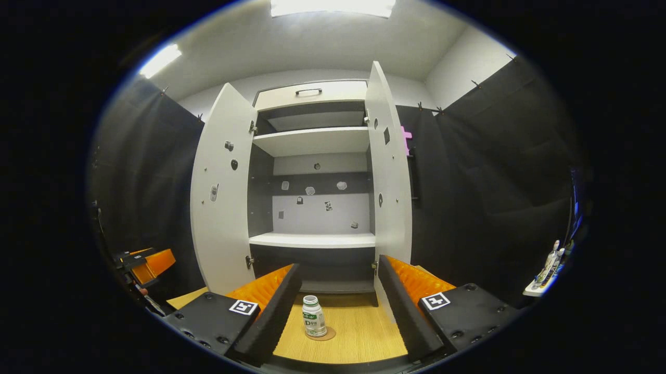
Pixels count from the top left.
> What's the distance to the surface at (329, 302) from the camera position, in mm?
585 mm
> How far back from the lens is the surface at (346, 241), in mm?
599 mm
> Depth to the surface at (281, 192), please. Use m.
0.866 m
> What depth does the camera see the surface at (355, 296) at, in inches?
24.7 in
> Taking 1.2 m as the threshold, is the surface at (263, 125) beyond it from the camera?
no
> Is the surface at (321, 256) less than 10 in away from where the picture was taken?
no
